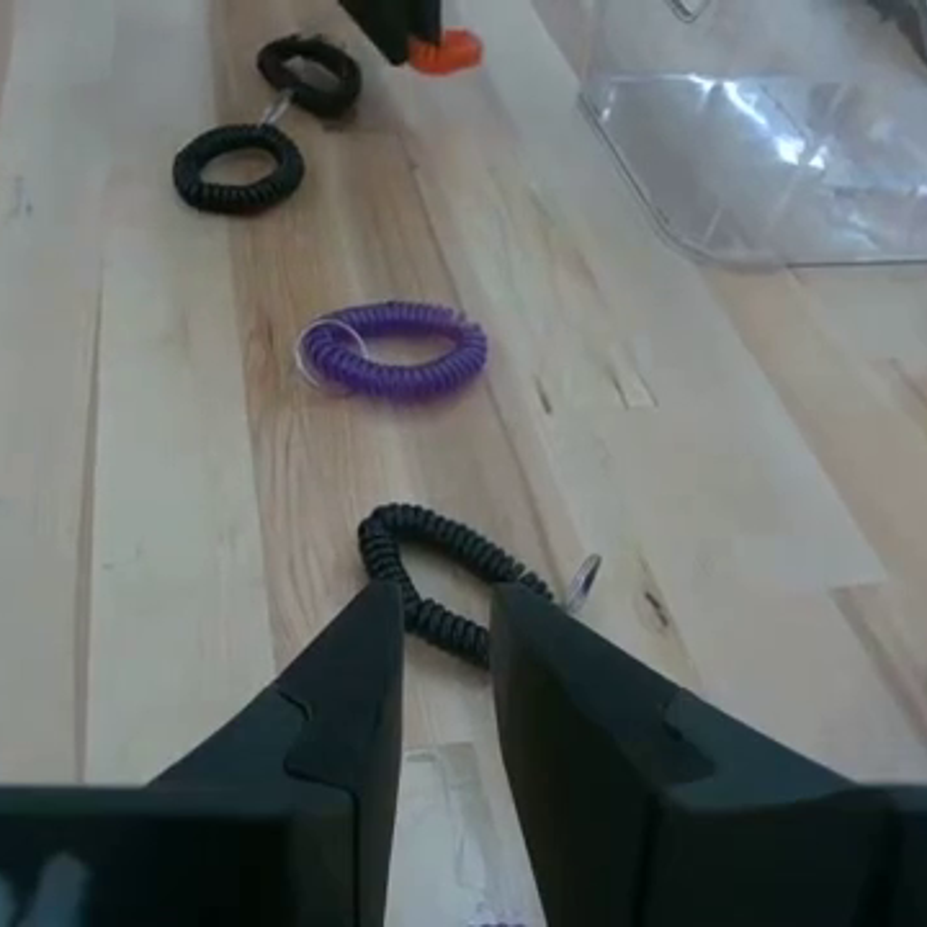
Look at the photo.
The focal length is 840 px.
- What's the span of the purple keychain at (330, 348) along its longest direction?
- Roughly 5.9 cm.
- Which of these is closer to the viewer: the black keychain at (325, 101) or the purple keychain at (330, 348)?
- The purple keychain is closest.
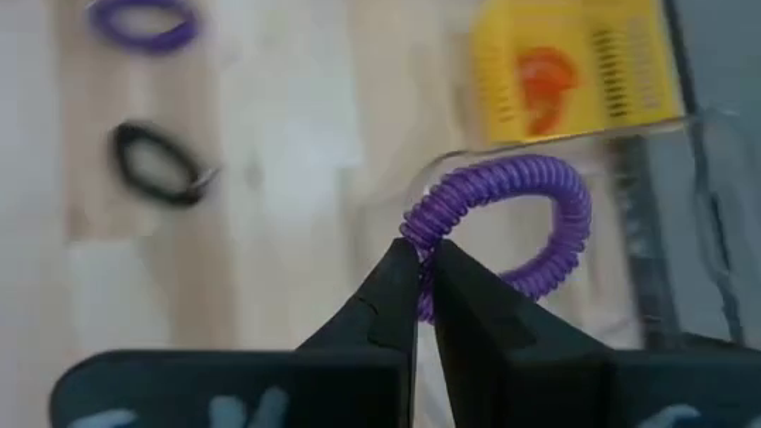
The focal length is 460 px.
- What's the span of the black keychain at (132, 132) along its longest direction?
- Roughly 5.8 cm.
- Which of these is closer to the viewer: the black keychain at (132, 132) or the purple coiled spring keychain at (506, 178)?
- The purple coiled spring keychain is closest.
